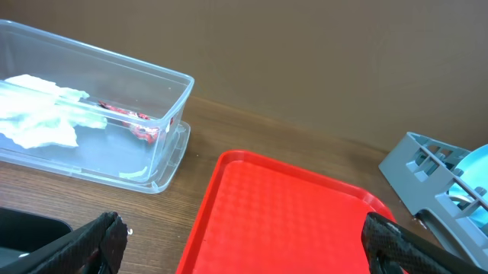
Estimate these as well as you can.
Operator: Along the gripper's forward direction, how far do the fingertips have left to the red tray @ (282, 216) (cm)? Reply in plain English.
Robot: It's 19.1 centimetres.
Operator: How far across, left or right, is the red tray from the jaws (cm)? Reply in plain English.
Robot: It comes to 5.3 centimetres to the right.
